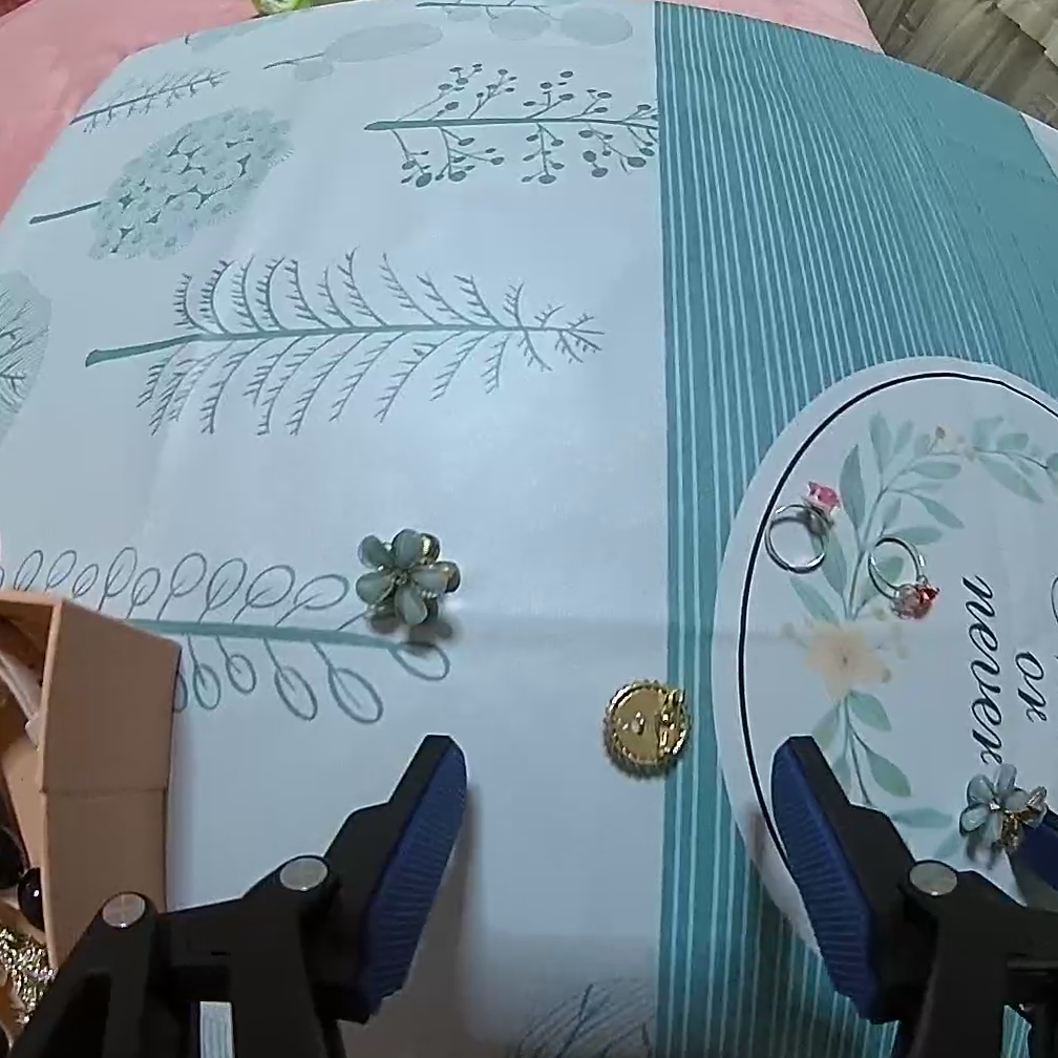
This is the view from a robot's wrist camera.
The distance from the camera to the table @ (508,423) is 15.6 cm.
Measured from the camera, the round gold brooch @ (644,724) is 14.1 cm away.
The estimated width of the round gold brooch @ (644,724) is 2.0 cm.
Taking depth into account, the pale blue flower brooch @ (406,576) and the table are 4.9 cm apart.
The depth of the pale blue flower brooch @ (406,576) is 13.0 cm.
